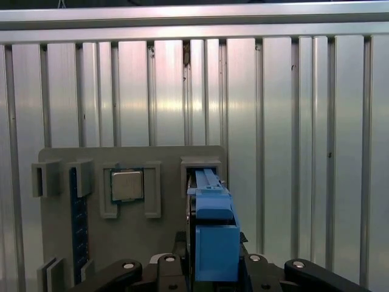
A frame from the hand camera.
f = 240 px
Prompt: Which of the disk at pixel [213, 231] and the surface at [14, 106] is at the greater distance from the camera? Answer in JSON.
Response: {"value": "surface at [14, 106]"}

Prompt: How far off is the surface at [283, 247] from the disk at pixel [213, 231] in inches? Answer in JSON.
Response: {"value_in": 7.9}

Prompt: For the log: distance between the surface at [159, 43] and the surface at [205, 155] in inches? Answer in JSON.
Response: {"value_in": 5.3}

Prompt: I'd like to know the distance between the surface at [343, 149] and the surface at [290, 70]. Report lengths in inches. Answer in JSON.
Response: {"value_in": 4.3}

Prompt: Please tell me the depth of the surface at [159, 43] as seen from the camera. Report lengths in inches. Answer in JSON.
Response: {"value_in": 10.5}

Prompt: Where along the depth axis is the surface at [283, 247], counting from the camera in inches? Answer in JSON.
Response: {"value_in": 10.9}

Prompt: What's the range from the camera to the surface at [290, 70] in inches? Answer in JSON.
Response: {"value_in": 10.5}

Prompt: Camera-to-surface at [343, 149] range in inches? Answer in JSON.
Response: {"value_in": 10.6}

